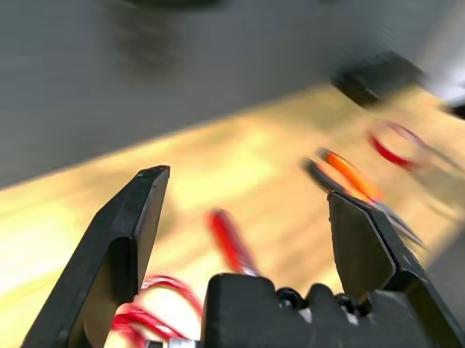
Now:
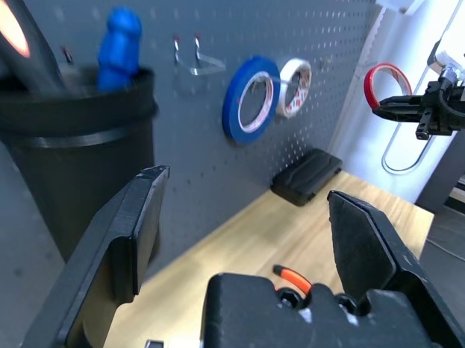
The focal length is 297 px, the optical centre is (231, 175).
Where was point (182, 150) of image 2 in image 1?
out of view
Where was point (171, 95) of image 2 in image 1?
out of view
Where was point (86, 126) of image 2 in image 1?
moved
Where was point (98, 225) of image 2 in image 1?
on the gripper
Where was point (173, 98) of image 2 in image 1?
out of view
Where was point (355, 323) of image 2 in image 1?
on the gripper
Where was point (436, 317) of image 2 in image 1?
on the gripper
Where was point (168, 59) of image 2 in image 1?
out of view
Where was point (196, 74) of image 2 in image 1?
out of view
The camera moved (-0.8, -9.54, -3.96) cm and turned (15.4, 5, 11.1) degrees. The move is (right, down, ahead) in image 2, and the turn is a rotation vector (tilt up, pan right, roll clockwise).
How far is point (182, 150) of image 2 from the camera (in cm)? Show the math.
In image 1: out of view, so can't triangulate
Depth by eye ≈ 32.7 cm
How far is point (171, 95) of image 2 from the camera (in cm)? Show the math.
In image 1: out of view, so can't triangulate
Depth by eye ≈ 28.8 cm
